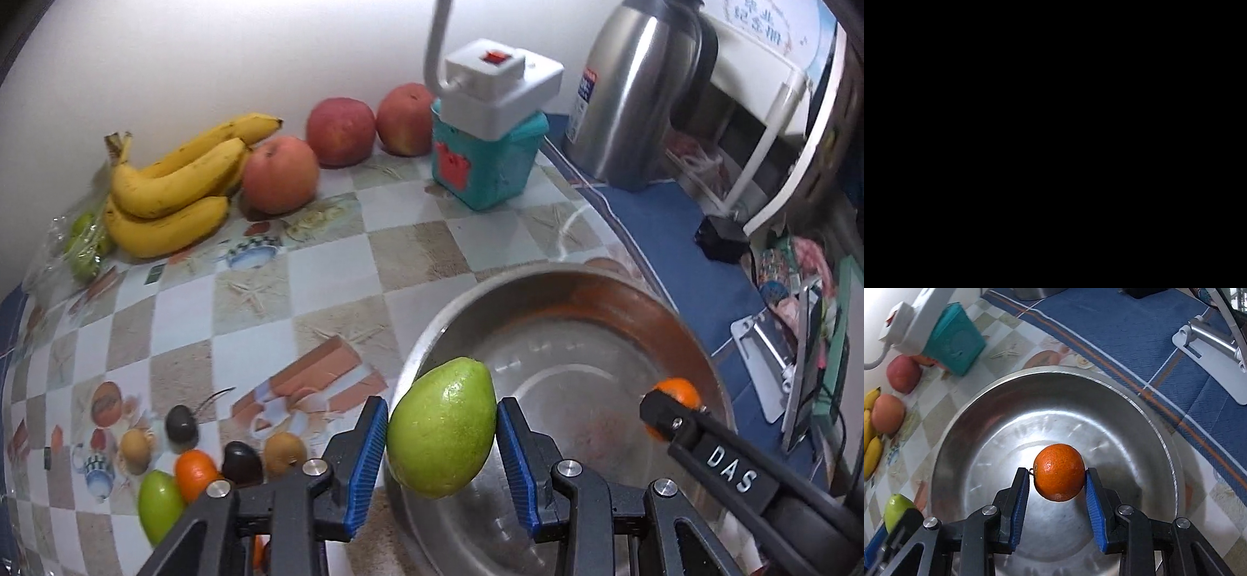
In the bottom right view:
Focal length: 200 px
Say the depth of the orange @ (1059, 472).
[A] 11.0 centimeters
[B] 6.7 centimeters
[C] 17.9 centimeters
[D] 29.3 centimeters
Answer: [A]
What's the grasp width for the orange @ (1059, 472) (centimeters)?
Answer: 3.2 centimeters
